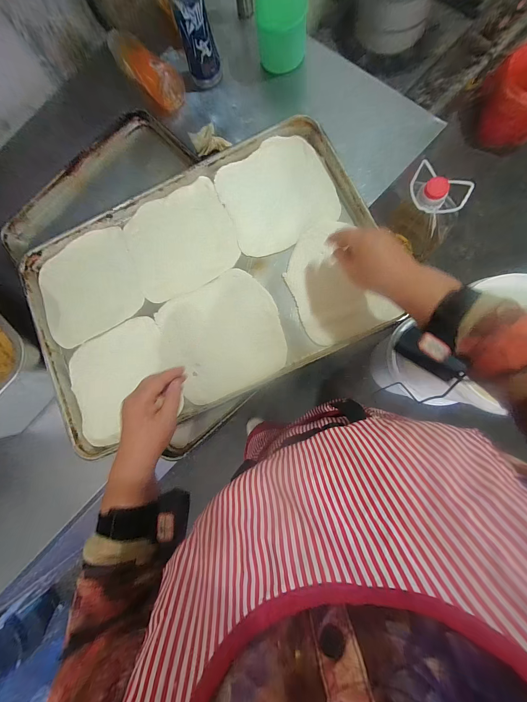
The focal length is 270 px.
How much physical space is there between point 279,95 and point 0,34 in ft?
2.004

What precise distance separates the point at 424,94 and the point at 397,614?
1.518 m

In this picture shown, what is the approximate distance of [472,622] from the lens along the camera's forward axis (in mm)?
129

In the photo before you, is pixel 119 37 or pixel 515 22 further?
pixel 515 22

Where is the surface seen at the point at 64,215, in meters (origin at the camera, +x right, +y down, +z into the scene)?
(-0.429, -0.292, 0.583)

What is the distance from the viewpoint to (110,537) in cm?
29.7

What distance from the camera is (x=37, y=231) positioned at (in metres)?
0.584

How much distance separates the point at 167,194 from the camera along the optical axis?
19.69 inches

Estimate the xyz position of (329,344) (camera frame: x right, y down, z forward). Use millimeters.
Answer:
(108, -11, 445)

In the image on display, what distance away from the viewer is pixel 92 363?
19.05 inches

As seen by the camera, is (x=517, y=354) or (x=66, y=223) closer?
(x=517, y=354)

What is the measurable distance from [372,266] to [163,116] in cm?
67.6

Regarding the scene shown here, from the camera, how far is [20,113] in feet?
2.259

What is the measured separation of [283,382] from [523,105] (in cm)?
151.8

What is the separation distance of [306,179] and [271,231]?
0.117m

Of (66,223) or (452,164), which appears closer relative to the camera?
(66,223)

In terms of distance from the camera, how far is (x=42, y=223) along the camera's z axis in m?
0.578

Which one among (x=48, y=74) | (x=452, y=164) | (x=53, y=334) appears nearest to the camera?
(x=53, y=334)

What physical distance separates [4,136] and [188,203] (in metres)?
0.617

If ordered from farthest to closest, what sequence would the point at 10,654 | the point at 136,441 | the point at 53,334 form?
the point at 10,654
the point at 53,334
the point at 136,441

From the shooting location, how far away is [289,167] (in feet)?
1.598

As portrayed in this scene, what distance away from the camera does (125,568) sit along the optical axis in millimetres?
287

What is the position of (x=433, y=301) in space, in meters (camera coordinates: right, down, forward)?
(0.188, -0.055, 0.300)
